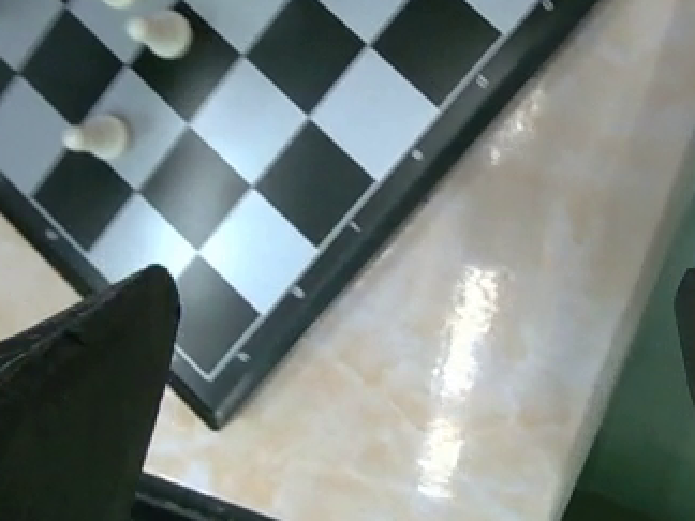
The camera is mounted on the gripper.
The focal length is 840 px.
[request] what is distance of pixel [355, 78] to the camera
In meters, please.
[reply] 0.274
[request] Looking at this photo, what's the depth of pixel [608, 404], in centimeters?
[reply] 27.6
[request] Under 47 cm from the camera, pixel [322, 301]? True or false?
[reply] True
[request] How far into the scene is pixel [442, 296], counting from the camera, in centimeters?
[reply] 29.4
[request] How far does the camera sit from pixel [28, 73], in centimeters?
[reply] 31.4
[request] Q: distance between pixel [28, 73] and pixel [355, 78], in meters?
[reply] 0.124
